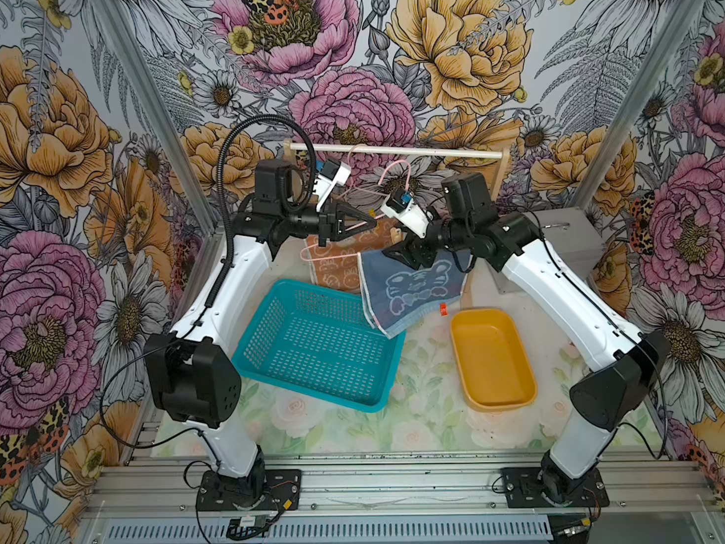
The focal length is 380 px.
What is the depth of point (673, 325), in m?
0.852
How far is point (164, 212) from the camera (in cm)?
101.7
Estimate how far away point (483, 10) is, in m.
0.814
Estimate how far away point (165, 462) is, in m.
0.803
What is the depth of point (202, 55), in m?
0.876
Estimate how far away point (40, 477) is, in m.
0.637
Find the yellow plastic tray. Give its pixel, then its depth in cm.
(494, 364), 92.3 cm
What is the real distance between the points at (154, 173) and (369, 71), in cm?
60.8
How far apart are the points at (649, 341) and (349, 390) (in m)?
0.622
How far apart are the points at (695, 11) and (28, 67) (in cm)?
125.7
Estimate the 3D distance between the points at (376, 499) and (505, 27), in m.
1.036
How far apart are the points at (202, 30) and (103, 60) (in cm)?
21.1
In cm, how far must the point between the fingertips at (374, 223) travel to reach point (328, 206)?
9.3
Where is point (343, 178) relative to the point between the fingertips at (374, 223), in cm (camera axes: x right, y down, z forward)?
-5.3, -7.2, -4.9
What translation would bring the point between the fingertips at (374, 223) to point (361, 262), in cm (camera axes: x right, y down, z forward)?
-2.7, 7.2, 7.6
